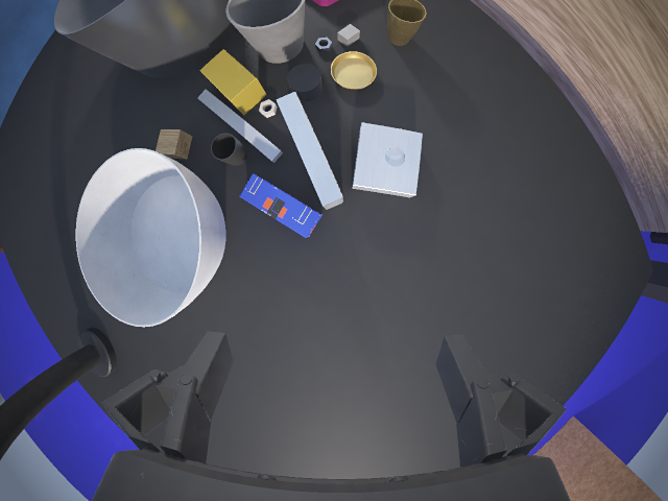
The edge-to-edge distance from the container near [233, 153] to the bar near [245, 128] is 0.008 m.
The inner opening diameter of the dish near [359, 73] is 0.056 m.
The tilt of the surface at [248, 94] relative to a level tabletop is 90 deg.
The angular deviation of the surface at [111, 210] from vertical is 10 deg.
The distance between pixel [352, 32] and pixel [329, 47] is 0.037 m.
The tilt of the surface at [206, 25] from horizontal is 84 deg.
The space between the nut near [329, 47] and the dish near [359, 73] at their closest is 0.019 m.
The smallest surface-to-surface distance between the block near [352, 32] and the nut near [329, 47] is 0.012 m.
